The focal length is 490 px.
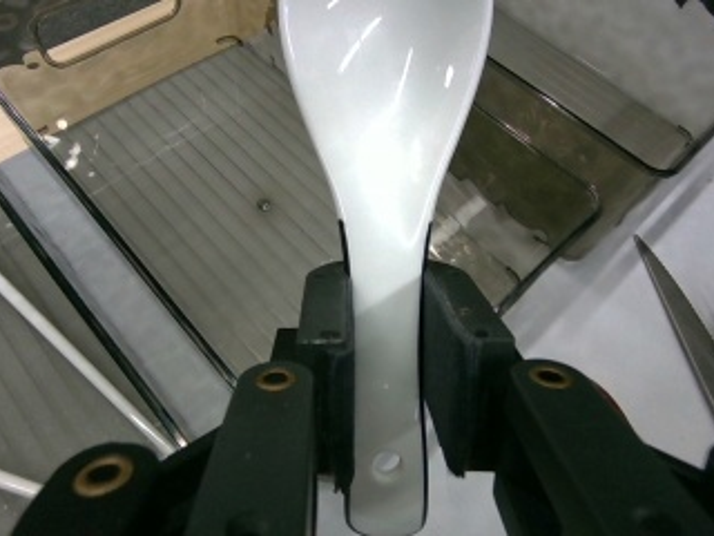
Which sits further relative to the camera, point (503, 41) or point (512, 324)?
point (503, 41)

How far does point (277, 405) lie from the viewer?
0.211 ft

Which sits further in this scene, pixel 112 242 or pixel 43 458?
pixel 112 242

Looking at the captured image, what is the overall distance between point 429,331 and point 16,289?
22.9 centimetres

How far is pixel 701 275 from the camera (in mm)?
274

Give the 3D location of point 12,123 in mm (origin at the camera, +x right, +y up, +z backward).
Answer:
(-200, 83, -272)

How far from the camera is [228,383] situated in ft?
0.722

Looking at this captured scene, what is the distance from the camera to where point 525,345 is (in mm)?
245

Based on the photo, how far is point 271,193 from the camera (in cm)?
27.2

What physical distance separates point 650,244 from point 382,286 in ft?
0.832

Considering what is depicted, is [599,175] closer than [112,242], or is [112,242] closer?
[599,175]

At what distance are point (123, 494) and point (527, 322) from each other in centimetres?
22.8

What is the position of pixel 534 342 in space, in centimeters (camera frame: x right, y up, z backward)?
(8.9, -3.8, -24.6)

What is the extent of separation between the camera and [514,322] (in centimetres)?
24.9

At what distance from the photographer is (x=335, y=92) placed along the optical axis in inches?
3.20

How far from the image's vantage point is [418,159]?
0.083 meters

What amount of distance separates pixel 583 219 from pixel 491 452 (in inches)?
5.44
